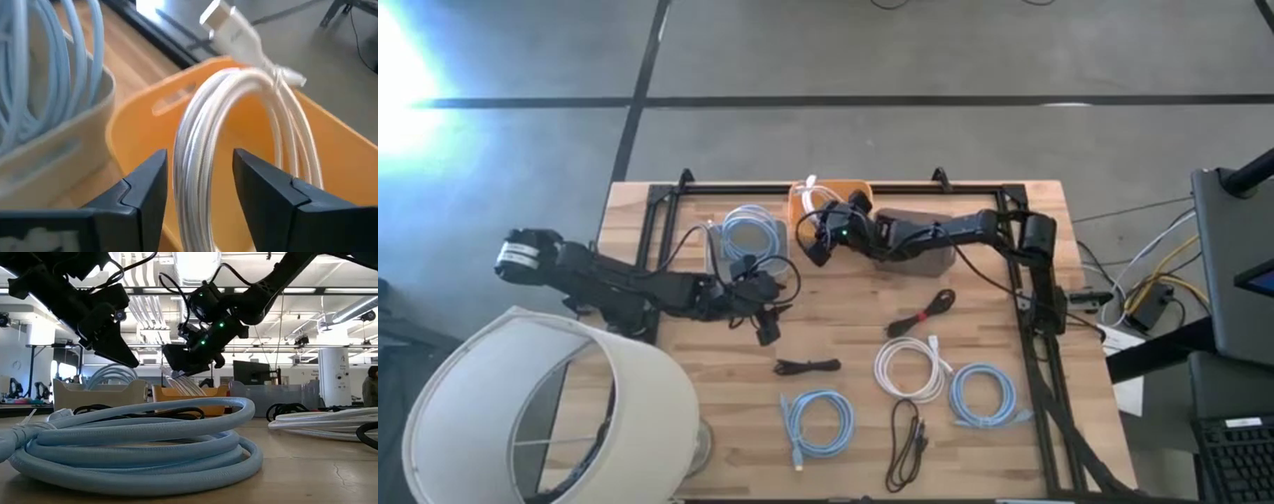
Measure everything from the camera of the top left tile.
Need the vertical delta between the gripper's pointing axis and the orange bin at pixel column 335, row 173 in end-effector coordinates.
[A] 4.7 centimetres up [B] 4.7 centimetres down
B
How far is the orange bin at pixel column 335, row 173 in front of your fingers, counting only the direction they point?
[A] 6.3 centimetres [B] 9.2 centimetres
A
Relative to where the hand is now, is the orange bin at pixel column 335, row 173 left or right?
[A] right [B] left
A
